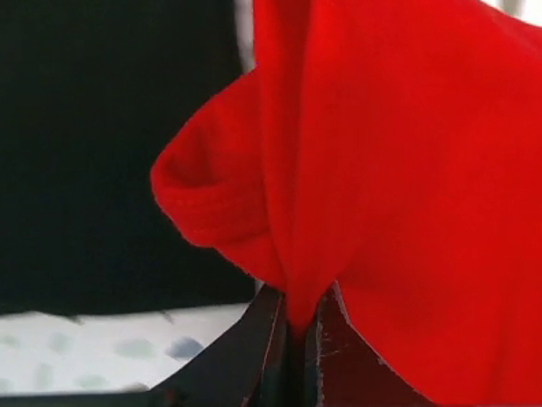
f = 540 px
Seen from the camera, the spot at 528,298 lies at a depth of 20 centimetres.
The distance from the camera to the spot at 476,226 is 18 centimetres.
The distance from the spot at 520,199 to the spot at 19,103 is 22 centimetres.
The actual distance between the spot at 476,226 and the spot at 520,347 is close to 6 centimetres.
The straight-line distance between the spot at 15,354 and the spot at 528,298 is 28 centimetres.
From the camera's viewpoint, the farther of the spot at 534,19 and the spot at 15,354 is the spot at 15,354.
